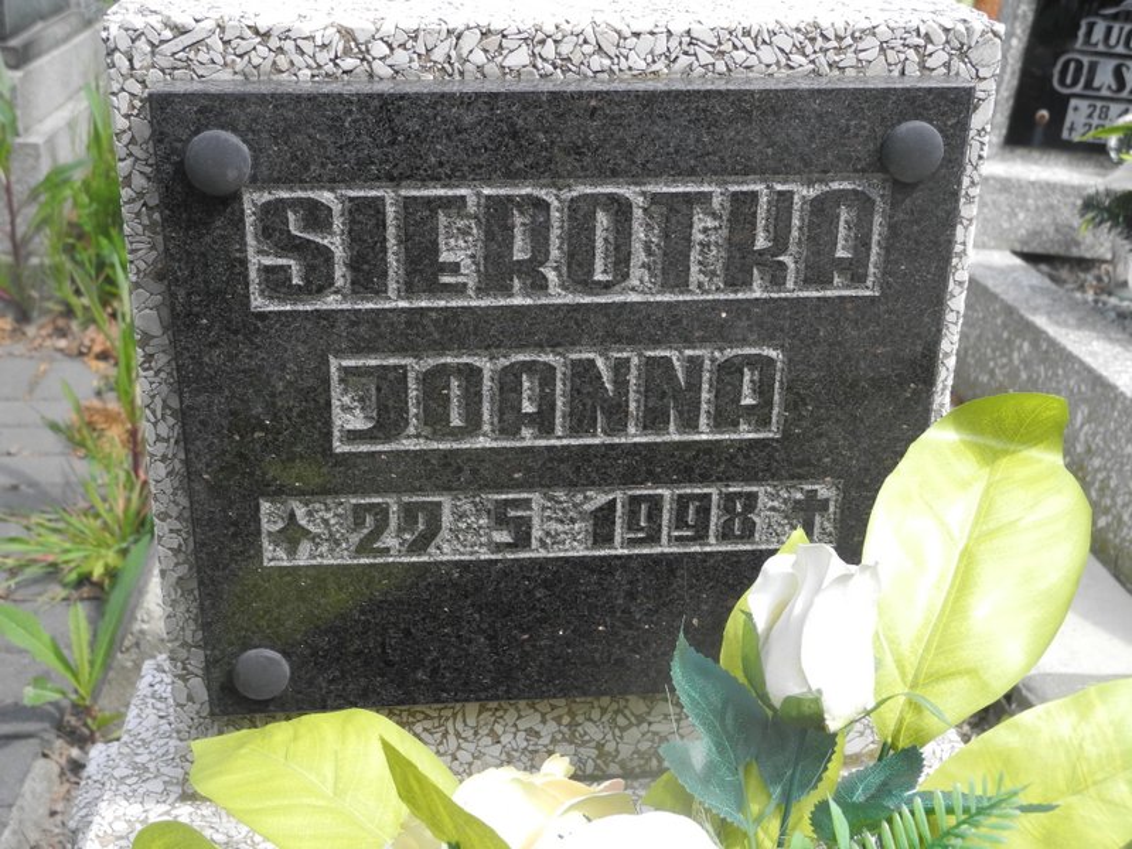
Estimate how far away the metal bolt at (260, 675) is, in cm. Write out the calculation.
Endpoints: (231, 675), (290, 675)
Physical span ~ 3.3 cm
Apparent span = 290 - 231 = 59 px
Focal length ~ 1470 px
Distance = focal length * physical span / apparent span = 1470 * 3.3 / 59 = 82.2 cm
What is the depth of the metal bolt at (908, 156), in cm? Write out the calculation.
Endpoints: (912, 120), (912, 184)
Physical span ~ 3.2 cm
Apparent span = 184 - 120 = 64 px
Distance = focal length * physical span / apparent span = 1470 * 3.2 / 64 = 73.5 cm
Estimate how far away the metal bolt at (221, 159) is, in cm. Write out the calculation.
Endpoints: (183, 163), (252, 163)
Physical span ~ 3.3 cm
Apparent span = 252 - 183 = 69 px
Distance = focal length * physical span / apparent span = 1470 * 3.3 / 69 = 70.3 cm
